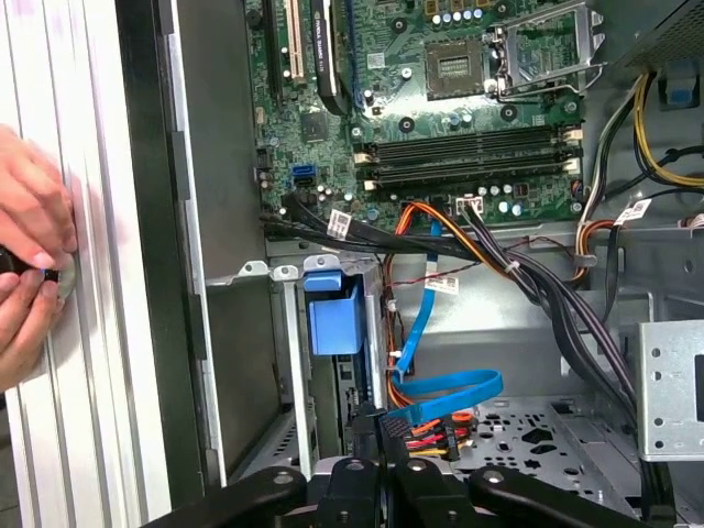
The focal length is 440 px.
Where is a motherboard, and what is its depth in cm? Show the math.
Location: (387, 101)
Edge pixels: (254, 114), (582, 114)
Span in pixels = 582 - 254 = 328 px
Real span: about 24.9 cm
Depth = focal length * real span / span in pixels = 440 * 24.9 / 328 = 33.4 cm
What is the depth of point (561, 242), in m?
0.33
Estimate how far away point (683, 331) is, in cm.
18.1
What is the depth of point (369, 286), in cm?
22.6
